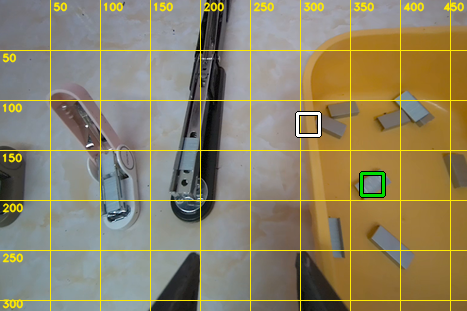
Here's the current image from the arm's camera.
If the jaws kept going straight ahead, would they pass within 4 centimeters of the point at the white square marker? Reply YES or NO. NO
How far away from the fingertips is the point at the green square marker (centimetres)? From the end effector fingertips to the point at the green square marker it is 12.8 centimeters.
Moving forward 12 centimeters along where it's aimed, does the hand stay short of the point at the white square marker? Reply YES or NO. NO
